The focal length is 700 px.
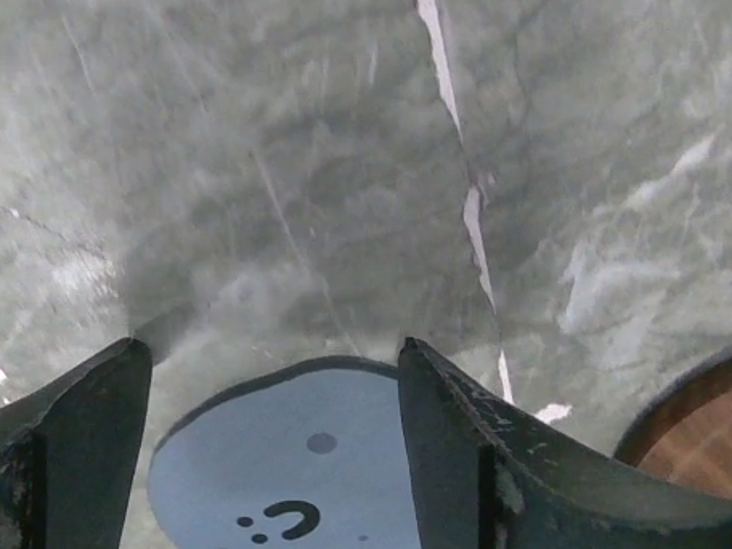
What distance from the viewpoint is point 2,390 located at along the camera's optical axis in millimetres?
150

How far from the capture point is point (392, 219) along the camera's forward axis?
13.5 cm

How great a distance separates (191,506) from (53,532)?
0.091 metres

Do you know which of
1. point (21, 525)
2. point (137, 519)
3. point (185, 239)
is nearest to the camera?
point (21, 525)

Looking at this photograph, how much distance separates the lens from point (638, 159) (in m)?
0.133

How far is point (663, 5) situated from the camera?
0.119 m

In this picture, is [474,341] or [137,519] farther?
[137,519]

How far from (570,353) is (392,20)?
83 mm

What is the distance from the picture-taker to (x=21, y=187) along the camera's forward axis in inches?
4.93

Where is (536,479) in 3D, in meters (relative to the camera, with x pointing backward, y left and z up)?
(-0.077, -0.018, -0.022)

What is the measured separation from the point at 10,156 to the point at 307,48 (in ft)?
0.191

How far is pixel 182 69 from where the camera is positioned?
117 mm

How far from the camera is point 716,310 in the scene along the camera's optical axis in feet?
0.504

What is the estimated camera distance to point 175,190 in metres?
0.128

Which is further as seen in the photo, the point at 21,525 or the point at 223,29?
the point at 223,29

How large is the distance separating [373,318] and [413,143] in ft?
0.129

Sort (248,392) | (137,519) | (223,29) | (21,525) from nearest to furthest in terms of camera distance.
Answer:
(21,525)
(223,29)
(248,392)
(137,519)

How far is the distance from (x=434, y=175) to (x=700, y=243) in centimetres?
5.6

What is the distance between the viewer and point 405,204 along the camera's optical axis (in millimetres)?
134

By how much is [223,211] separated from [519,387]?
7.8 cm

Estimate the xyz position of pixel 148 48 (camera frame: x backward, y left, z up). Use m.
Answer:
(-0.114, 0.037, 0.038)

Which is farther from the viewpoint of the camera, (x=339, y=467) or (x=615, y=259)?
(x=339, y=467)

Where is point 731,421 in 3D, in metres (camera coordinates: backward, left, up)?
(-0.162, -0.081, -0.033)
